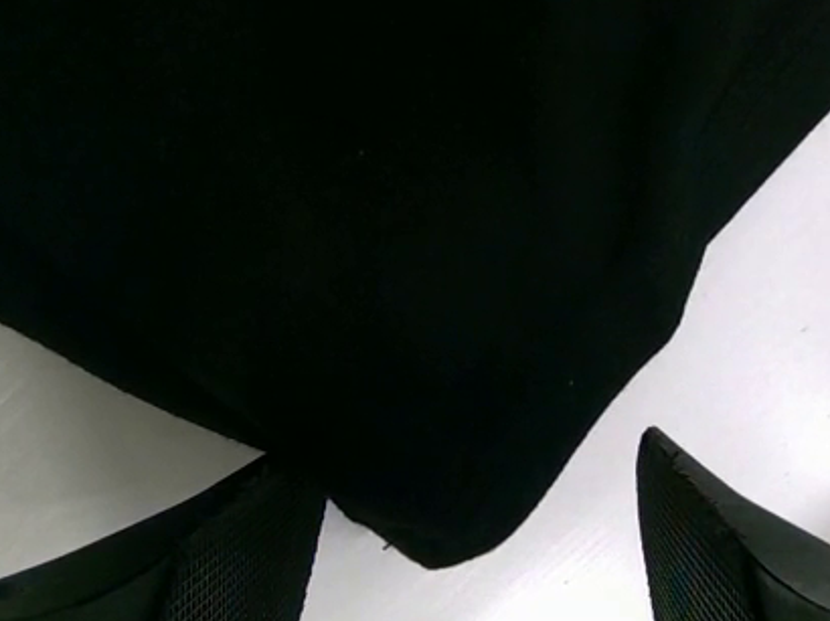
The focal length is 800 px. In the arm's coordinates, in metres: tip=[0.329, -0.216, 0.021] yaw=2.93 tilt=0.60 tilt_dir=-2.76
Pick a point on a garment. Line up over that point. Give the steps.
Garment: pixel (355, 154)
Where the gripper would land: (453, 414)
Offset right in the image ≈ -0.016 m
Offset up in the image ≈ 0.055 m
Image right, in the arm's axes = (cos(yaw), sin(yaw)) = (cos(2.93), sin(2.93)) = (-0.978, 0.210)
Image up, in the arm's axes = (-sin(yaw), cos(yaw)) = (-0.210, -0.978)
Move = offset right × image right + offset up × image up = -0.016 × (-0.978, 0.210) + 0.055 × (-0.210, -0.978) = (0.004, -0.057) m
Goal = tip + move = (0.329, -0.216) + (0.004, -0.057) = (0.333, -0.273) m
Distance to move = √(0.004² + (-0.057)²) = 0.057 m
Already lined up (within 0.02 m)? 0.057 ≥ 0.02, so no
